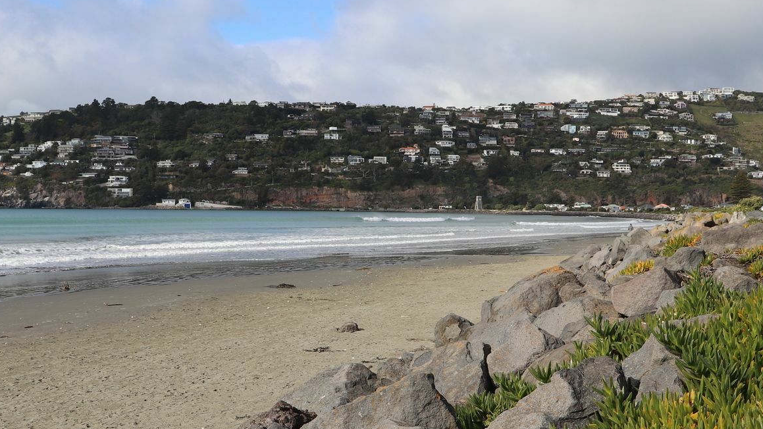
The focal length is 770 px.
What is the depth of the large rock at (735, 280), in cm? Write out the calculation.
Edge pixels: (713, 272), (757, 285)
Physical size ≈ 40.1 cm
Size in pixels = sqrt((757 - 713)^2 + (285 - 272)^2) = 46 px
Distance = focal length * physical size / size in pixels = 770 * 40.1 / 46 = 671.2 cm
